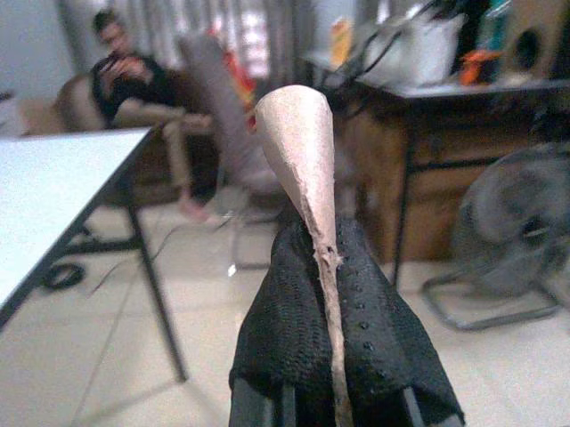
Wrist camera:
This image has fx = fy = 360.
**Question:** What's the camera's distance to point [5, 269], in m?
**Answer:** 0.379 m, roughly.

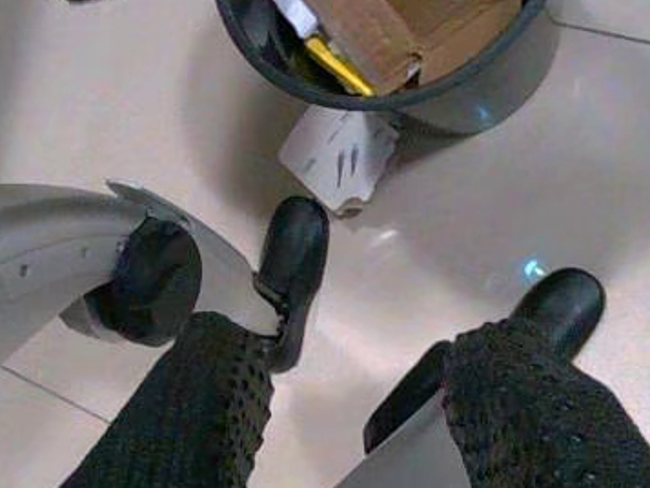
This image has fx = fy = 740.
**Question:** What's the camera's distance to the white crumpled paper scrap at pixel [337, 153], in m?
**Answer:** 0.683 m, roughly.

